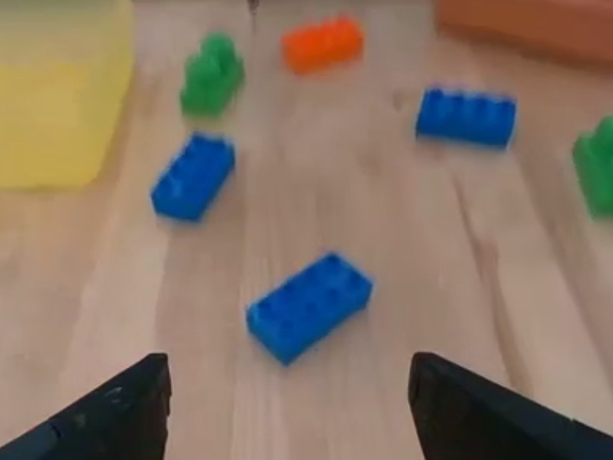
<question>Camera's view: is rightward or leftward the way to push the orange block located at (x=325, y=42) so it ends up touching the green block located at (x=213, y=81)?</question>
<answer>leftward</answer>
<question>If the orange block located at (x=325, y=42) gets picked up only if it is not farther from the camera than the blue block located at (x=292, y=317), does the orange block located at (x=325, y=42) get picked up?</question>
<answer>no</answer>
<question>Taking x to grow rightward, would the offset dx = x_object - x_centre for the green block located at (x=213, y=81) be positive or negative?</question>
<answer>negative</answer>
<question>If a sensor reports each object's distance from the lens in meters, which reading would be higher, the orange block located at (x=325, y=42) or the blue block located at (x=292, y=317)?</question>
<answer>the orange block</answer>
